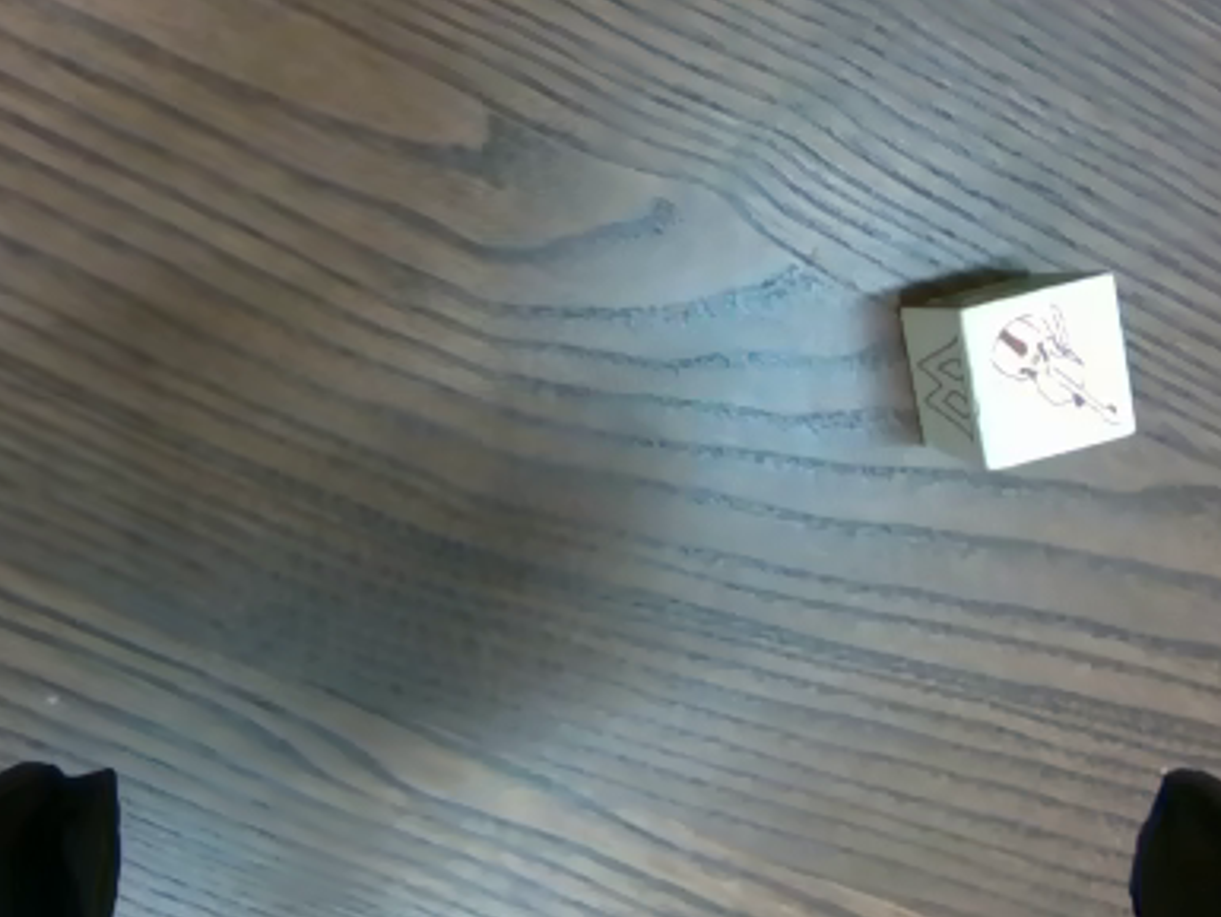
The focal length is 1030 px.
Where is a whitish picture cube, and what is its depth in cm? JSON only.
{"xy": [1016, 344], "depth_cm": 18.8}
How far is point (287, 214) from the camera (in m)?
0.201
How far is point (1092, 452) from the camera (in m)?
0.225
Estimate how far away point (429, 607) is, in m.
0.216
